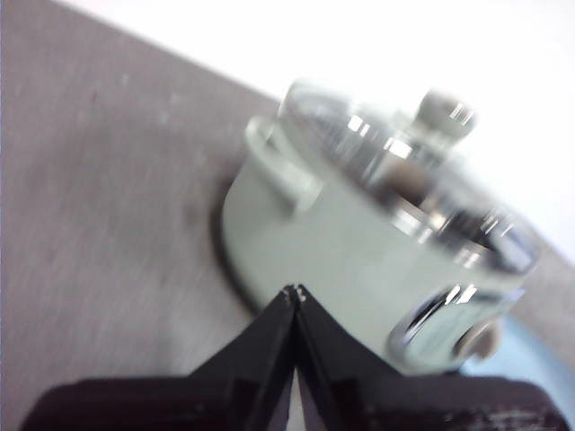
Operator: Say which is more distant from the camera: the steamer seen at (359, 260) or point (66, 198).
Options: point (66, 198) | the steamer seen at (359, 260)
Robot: point (66, 198)
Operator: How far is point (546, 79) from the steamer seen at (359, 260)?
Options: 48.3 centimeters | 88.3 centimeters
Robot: 88.3 centimeters
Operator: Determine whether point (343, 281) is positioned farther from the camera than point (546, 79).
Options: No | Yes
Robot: No
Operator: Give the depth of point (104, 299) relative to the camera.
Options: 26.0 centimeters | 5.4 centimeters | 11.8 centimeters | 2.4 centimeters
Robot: 26.0 centimeters
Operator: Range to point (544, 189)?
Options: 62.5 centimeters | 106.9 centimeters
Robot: 106.9 centimeters
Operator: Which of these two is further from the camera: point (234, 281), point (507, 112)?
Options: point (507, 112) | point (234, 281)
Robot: point (507, 112)
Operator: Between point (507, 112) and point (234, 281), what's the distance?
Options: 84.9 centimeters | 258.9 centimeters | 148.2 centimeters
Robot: 84.9 centimeters
